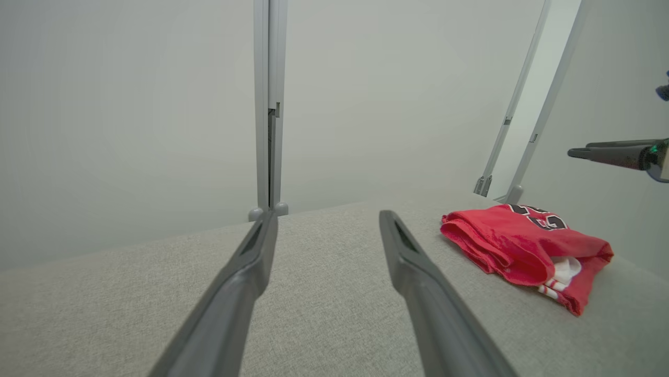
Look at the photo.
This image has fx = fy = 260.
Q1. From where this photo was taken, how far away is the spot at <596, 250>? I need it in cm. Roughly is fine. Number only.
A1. 33

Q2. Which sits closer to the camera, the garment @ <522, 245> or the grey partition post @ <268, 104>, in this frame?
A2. garment

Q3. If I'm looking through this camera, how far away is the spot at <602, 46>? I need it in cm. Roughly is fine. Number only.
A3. 77

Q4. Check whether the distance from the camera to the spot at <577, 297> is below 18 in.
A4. yes

